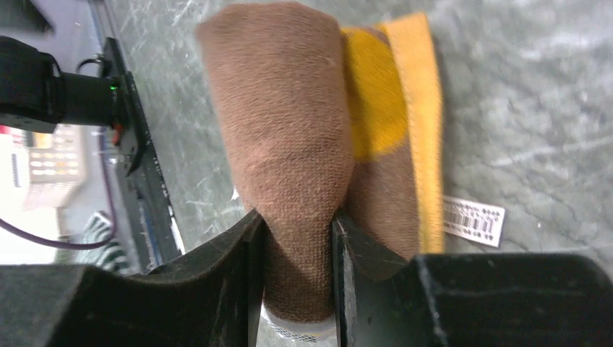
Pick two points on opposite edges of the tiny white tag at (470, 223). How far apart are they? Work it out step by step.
True size ≈ 1.5 cm
Edge pixels: (467, 239), (475, 203)
Size in the image = √((475 - 467)² + (239 - 203)²) = 37 px
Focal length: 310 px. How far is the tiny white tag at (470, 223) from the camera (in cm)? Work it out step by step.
Distance from the camera = focal length × true size / size in the image = 310 × 1.5 / 37 = 12.6 cm
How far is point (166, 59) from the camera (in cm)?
32.8
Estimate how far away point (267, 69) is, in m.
0.119
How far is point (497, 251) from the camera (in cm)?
12.2
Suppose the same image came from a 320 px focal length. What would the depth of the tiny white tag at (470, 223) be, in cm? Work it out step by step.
Distance from the camera = focal length × true size / size in the image = 320 × 1.5 / 37 = 13.0 cm
